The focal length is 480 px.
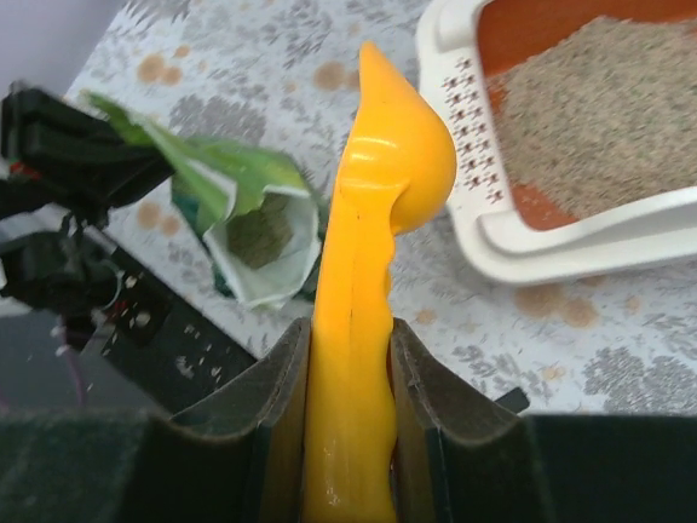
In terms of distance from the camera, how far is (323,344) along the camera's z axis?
12.7 centimetres

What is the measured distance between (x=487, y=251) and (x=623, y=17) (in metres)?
0.298

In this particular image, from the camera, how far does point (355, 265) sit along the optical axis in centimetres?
14.3

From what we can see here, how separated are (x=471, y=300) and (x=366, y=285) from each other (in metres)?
0.390

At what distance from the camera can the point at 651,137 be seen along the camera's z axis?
450mm

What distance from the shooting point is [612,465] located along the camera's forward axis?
3.1 cm

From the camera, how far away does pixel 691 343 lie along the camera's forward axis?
43.9 centimetres

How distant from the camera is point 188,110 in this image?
660mm

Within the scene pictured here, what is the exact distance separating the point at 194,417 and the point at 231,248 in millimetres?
333

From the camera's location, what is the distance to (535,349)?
47.9 cm

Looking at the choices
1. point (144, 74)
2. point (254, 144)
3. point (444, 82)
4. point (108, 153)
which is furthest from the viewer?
point (144, 74)

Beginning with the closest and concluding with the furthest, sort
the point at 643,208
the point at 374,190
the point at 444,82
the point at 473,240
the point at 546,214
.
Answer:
1. the point at 374,190
2. the point at 643,208
3. the point at 473,240
4. the point at 444,82
5. the point at 546,214

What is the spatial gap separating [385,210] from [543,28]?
1.392ft

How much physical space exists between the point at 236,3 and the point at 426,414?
72.7cm

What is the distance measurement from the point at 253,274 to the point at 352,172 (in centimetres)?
24.5

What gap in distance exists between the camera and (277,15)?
643mm

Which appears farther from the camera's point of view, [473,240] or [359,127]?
[473,240]

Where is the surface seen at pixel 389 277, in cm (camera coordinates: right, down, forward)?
(1.2, 0.5, 14.4)

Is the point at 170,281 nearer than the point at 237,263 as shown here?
No

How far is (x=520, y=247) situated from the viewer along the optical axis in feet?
1.237

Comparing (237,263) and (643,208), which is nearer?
(643,208)

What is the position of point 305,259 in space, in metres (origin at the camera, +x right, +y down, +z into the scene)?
(-0.035, -0.001, 0.388)

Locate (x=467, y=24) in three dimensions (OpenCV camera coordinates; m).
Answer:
(0.105, -0.209, 0.417)
